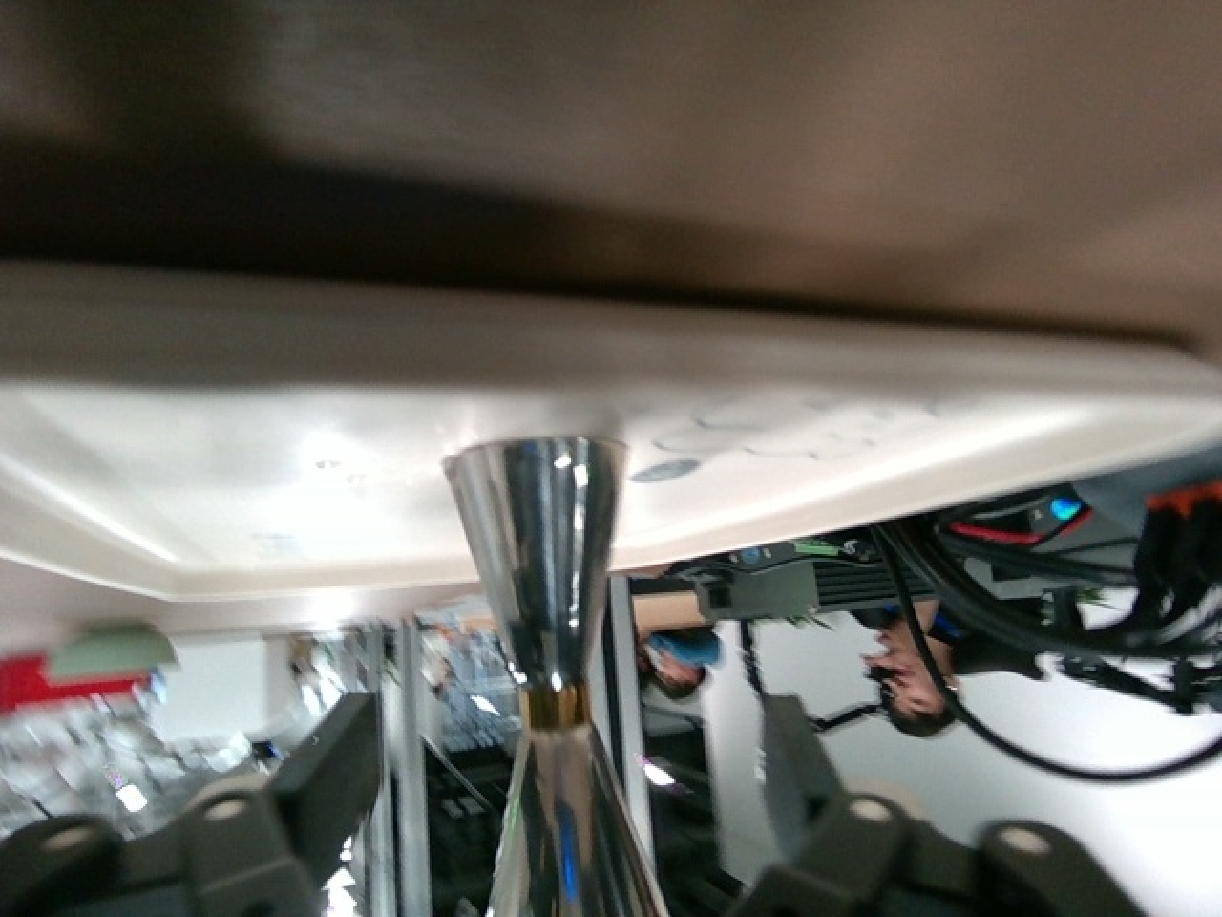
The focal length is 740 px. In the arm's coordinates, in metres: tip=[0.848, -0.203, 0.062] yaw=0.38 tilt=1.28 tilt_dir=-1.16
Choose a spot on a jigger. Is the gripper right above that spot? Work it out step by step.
Jigger: at (545, 574)
Going straight down, the gripper lands at: (545, 471)
Error right in the picture ≈ 0.000 m
Error up in the picture ≈ 0.028 m (as if seen from straight overhead; perspective puts the point's pixel below the landing spot)
Picture right, in the arm's axes = (cos(yaw), sin(yaw)) = (cos(0.38), sin(0.38)) = (0.929, 0.371)
Picture up, in the arm's axes = (-sin(yaw), cos(yaw)) = (-0.371, 0.929)
Move = error right × picture right + error up × picture up = 0.000 × (0.929, 0.371) + 0.028 × (-0.371, 0.929) = (-0.010, 0.026) m
Goal = tip + move = (0.848, -0.203) + (-0.010, 0.026) = (0.838, -0.177) m
Length of the move = √((-0.010)² + 0.026²) = 0.028 m
Lined up (within 0.02 m)? 0.028 ≥ 0.02, so no
